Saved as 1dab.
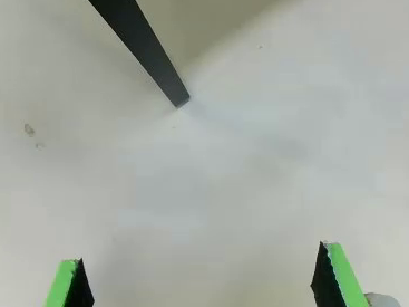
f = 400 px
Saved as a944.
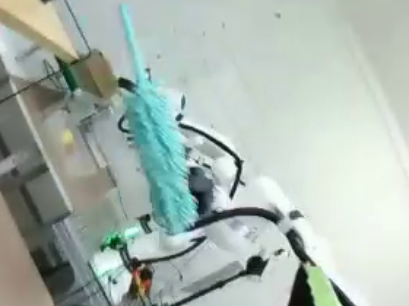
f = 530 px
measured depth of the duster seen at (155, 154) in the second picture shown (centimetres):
87.7
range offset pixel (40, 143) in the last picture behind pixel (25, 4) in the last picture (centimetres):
142.9
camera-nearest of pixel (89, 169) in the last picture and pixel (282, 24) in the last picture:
pixel (89, 169) in the last picture
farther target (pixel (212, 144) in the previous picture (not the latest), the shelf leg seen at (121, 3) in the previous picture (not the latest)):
pixel (212, 144) in the previous picture (not the latest)
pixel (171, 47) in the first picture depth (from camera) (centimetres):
24.7
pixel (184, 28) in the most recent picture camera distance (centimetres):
372.1
